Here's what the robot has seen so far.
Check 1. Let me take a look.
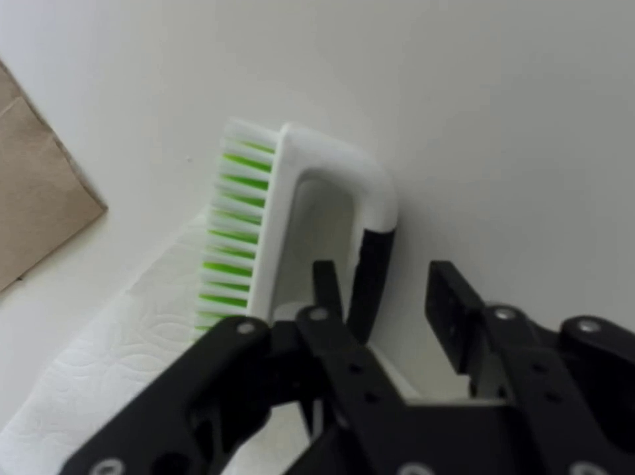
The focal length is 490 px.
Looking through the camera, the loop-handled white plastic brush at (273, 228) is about 6.4 inches away.
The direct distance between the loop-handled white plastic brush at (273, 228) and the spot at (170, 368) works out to 2.8 inches.
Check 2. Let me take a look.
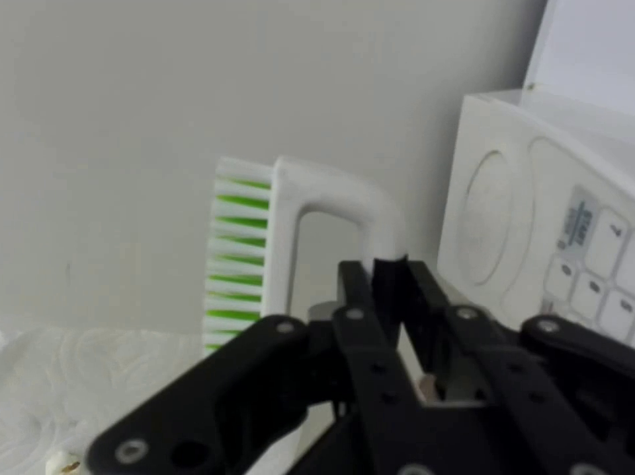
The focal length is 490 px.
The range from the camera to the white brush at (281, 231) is 6.7 inches.
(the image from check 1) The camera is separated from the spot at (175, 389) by 3.8 inches.
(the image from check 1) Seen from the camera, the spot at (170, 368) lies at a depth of 4.0 inches.
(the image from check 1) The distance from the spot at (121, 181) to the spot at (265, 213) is 3.4 inches.
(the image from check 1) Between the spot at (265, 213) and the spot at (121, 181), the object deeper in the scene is the spot at (121, 181).
